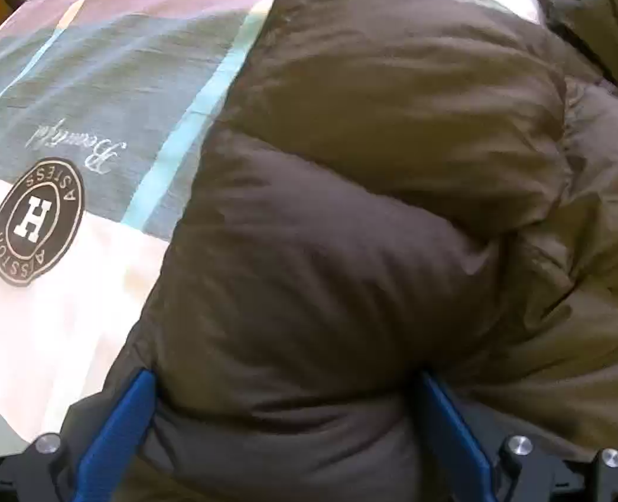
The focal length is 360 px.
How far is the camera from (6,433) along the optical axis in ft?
0.449

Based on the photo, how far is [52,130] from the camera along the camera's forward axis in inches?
8.00

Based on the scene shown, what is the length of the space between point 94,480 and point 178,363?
0.044 metres

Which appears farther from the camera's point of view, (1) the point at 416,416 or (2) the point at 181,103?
(2) the point at 181,103

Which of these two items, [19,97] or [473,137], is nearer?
[473,137]

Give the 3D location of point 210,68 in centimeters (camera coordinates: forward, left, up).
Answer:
(20.5, 6.0, 11.8)

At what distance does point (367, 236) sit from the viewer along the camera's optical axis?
0.314 feet

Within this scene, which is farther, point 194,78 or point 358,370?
point 194,78

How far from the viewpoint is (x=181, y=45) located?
0.694 feet

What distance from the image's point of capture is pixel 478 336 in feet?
0.351

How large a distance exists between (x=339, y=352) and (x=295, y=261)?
2.7cm

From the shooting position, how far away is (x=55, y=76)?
0.702 feet

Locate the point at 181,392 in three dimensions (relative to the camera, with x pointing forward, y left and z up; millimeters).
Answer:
(98, 38, -42)

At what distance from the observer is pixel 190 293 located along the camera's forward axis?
10.1 cm

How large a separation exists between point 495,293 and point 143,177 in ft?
0.595

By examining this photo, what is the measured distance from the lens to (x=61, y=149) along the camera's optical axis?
199mm

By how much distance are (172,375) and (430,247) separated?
0.278 ft
